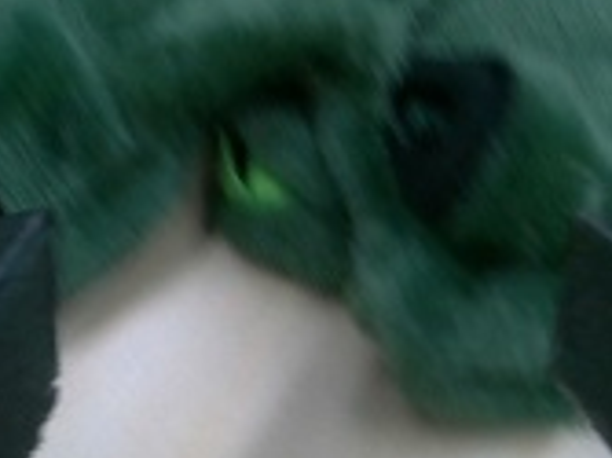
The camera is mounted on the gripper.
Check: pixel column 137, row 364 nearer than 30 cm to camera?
Yes

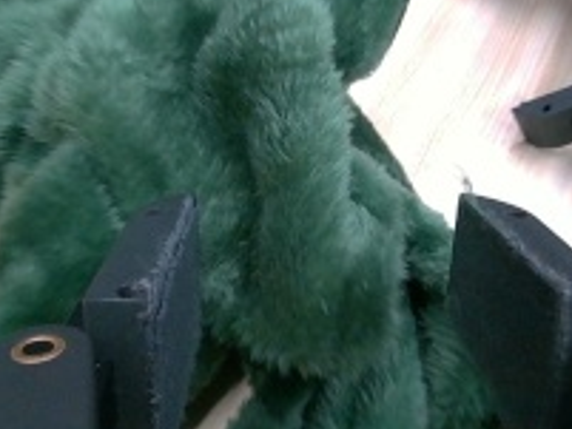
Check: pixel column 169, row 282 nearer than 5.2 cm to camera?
No

